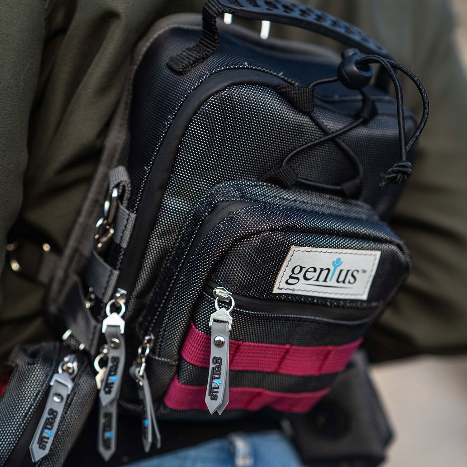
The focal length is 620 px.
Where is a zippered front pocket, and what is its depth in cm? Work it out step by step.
Location: (261, 303)
Endpoints: (156, 389), (386, 225)
Apparent span = √((386 − 156)² + (389 − 225)²) = 282 px
Real span ≈ 21.7 cm
Depth = focal length × real span ÷ apparent span = 620 × 21.7 ÷ 282 = 47.7 cm
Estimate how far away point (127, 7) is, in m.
0.464
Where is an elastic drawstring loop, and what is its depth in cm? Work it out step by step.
Location: (403, 162)
Endpoints: (394, 60), (405, 180)
Apparent span = √((405 − 394)² + (180 − 60)²) = 121 px
Real span ≈ 8.5 cm
Depth = focal length × real span ÷ apparent span = 620 × 8.5 ÷ 121 = 43.6 cm
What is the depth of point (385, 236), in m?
0.490
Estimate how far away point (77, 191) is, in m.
0.536
